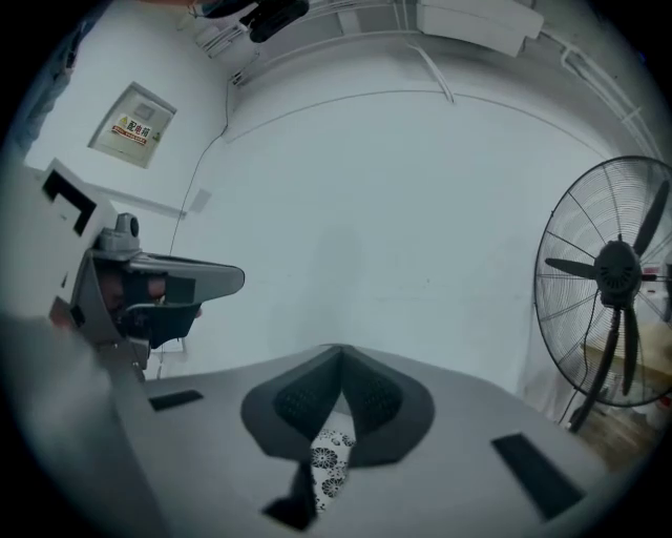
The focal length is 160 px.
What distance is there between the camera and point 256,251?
77.9 cm

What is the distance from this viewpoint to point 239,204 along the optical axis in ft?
2.79

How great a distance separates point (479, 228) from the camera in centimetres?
52.7

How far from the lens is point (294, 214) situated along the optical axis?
738 mm

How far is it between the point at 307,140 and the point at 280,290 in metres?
0.85

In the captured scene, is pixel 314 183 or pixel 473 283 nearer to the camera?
pixel 473 283

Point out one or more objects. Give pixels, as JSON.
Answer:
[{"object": "cushion", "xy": [331, 458]}]

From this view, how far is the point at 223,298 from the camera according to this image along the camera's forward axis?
820 mm

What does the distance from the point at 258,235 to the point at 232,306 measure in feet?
1.42

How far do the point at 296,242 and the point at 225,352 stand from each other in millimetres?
825

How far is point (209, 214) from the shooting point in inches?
36.71

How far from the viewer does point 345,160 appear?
27.33 inches

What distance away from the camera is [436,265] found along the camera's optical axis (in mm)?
567

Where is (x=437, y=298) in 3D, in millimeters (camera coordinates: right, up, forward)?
(379, -124, 555)

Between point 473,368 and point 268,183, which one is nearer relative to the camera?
point 473,368

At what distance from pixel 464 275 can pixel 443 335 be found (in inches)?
9.88

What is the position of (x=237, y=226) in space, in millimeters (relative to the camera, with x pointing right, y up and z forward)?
(-606, 242, 835)
